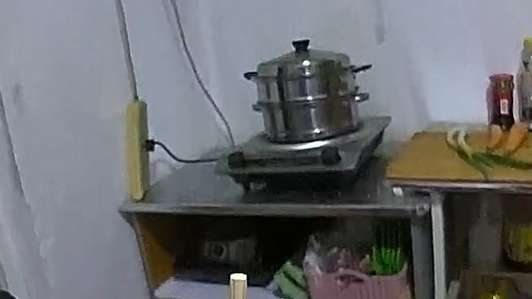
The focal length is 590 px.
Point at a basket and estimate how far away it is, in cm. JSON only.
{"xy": [347, 289], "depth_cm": 122.8}
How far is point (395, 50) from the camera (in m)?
1.486
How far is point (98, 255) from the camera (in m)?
1.368
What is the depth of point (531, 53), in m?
1.280
